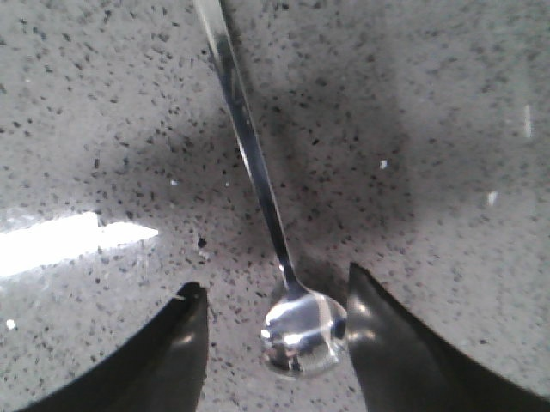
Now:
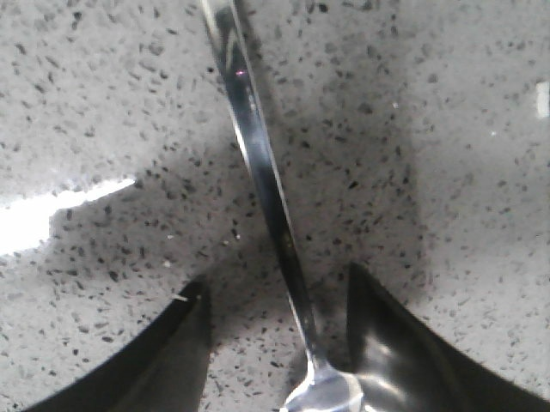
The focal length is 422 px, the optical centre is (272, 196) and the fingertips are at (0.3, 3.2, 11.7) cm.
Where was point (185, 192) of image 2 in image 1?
[185, 147]
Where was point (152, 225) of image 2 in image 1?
[160, 173]
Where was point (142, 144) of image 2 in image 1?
[152, 109]
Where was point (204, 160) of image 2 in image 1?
[200, 121]
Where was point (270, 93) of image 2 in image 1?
[248, 69]
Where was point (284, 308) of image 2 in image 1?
[265, 245]
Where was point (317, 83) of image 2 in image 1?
[283, 62]
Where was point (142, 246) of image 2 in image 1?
[152, 191]
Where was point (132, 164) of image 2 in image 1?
[145, 124]
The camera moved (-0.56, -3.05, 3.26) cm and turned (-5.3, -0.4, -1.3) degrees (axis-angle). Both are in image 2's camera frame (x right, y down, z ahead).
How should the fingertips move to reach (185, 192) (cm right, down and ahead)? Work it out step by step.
Match in image 1: (185, 147)
Lens distortion: small
With the camera's turn undone = (185, 147) rotated by (5.3, 0.4, 1.3) degrees = (188, 105)
Disparity in y = 105 - 192 = -87 px
Pixels from centre = 105 - 196 = -91 px
Depth = (focal length * move down - pixels from centre * move ahead) / disparity = (422 * (-3.05) - (-91) * 3.26) / (-87) = (-1287.1 - (-296.66)) / (-87) = -990.44 / (-87) = 11.4 cm
Right of the camera = (x - centre x) * depth / focal length = (185 - 272) * 11.4 / 422 = -2.4 cm
Down from the camera = (y - centre y) * depth / focal length = (192 - 196) * 11.4 / 422 = -0.1 cm
From the fingertips = (right, down, depth) - fingertips = (-2.4, -0.1, 11.4) - (0.3, 3.2, 11.7) = (-2.7, -3.3, -0.3) cm
Is that point where the fingertips would close? no
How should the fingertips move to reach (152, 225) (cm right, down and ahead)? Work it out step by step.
Match in image 1: (160, 173)
Lens distortion: small
With the camera's turn undone = (160, 173) rotated by (5.3, 0.4, 1.3) degrees = (163, 131)
Disparity in y = 131 - 225 = -94 px
Pixels from centre = 131 - 196 = -65 px
Depth = (focal length * move down - pixels from centre * move ahead) / disparity = (422 * (-3.05) - (-65) * 3.26) / (-94) = (-1287.1 - (-211.9)) / (-94) = -1075.2 / (-94) = 11.4 cm
Right of the camera = (x - centre x) * depth / focal length = (152 - 272) * 11.4 / 422 = -3.2 cm
Down from the camera = (y - centre y) * depth / focal length = (225 - 196) * 11.4 / 422 = 0.8 cm
From the fingertips = (right, down, depth) - fingertips = (-3.2, 0.8, 11.4) - (0.3, 3.2, 11.7) = (-3.5, -2.4, -0.3) cm
Is that point where the fingertips would close? no
